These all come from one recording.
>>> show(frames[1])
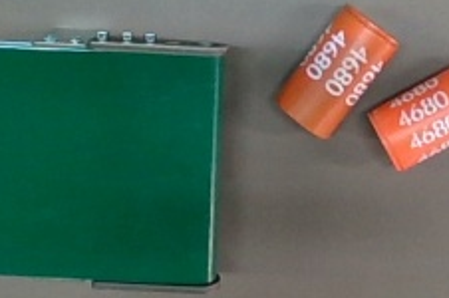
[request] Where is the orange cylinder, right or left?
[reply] Right
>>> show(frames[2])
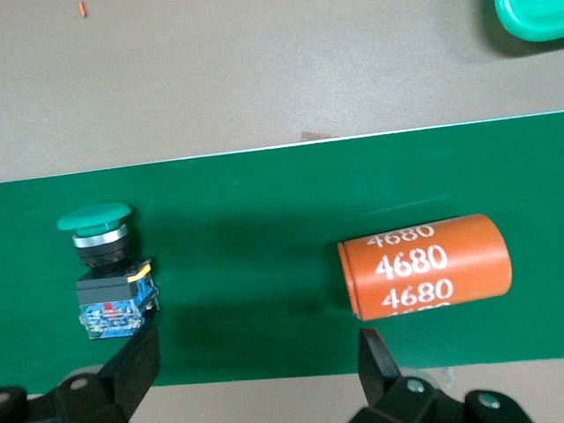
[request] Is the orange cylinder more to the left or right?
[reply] Right
